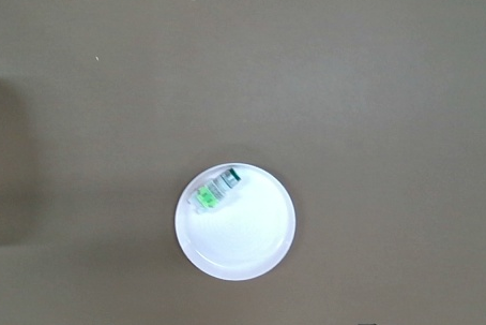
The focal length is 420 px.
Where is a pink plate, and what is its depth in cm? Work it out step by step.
Location: (251, 239)
Endpoints: (175, 222), (295, 222)
Size in the image = 295 - 175 = 120 px
True size ~ 18.7 cm
Depth = focal length * true size / size in the image = 420 * 18.7 / 120 = 65.5 cm
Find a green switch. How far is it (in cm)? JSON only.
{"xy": [215, 191], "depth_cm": 62.0}
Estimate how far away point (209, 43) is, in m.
0.619
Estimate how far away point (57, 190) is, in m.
0.638
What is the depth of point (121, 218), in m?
0.648
